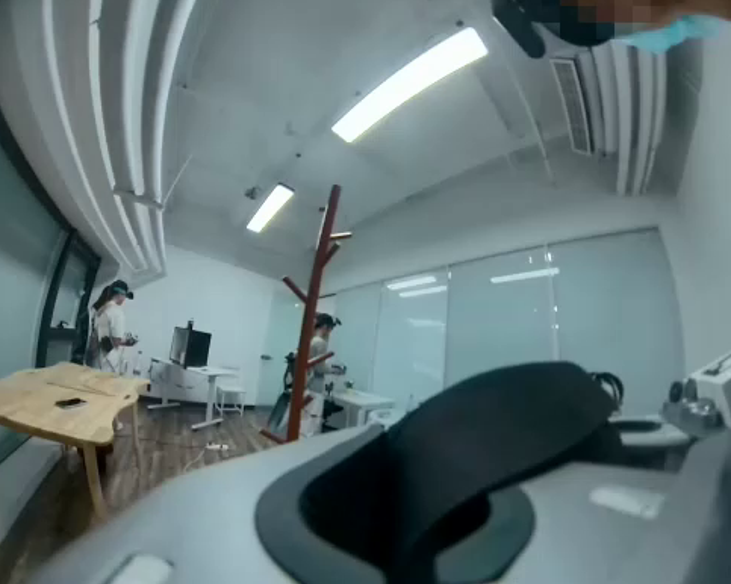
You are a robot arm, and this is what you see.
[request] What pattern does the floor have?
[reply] Wood-grain planks
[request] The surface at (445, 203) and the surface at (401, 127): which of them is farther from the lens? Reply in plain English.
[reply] Of the surface at (445, 203) and the surface at (401, 127), the more remote from the camera is the surface at (445, 203).
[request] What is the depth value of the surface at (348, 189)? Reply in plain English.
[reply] Along the camera's viewing axis, the surface at (348, 189) is 3.26 m out.
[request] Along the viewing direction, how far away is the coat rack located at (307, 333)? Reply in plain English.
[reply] The distance from the camera to the coat rack located at (307, 333) is 0.62 m.
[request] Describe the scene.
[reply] A wide-angle view shows a white room with a reddish-brown coat rack standing near the middle and a large black curved object in the foreground. Two people wearing headgear stand in the background near desks. A wooden table with a dark phone-like object on it is at the left, and bright rectangular lights hang overhead.
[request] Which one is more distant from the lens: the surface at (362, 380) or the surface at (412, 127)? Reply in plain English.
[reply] From the camera's viewpoint, the farther of the surface at (362, 380) and the surface at (412, 127) is the surface at (362, 380).
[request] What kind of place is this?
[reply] It is an indoor office or lab-like room with white walls and frosted glass panels.
